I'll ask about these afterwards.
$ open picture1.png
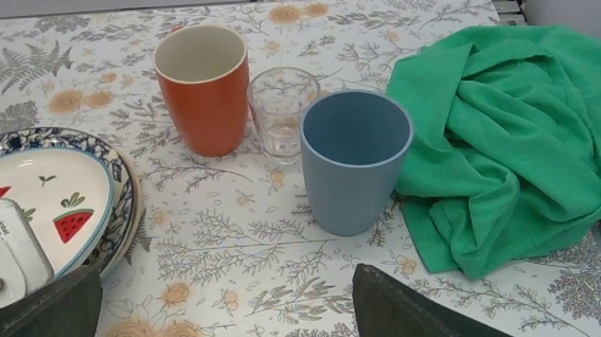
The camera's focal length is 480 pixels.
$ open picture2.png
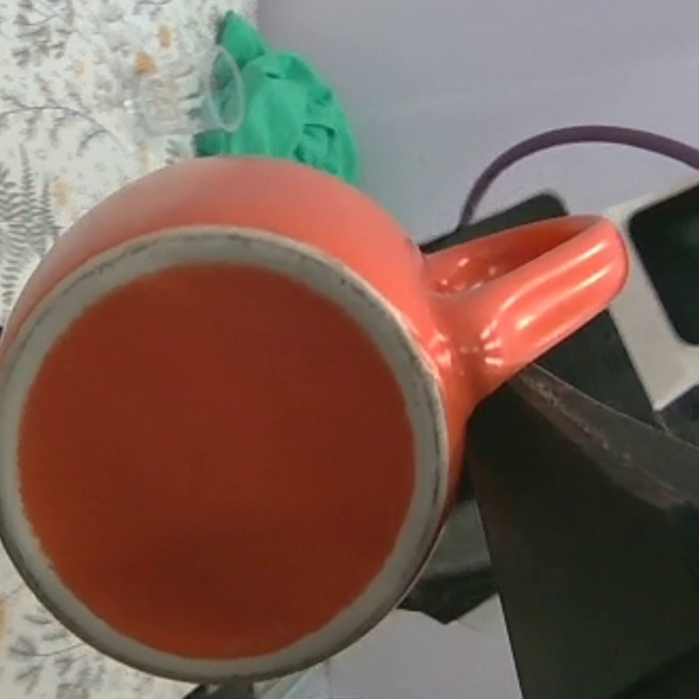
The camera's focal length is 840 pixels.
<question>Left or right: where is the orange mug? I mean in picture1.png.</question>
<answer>left</answer>
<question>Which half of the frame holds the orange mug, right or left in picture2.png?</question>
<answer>left</answer>
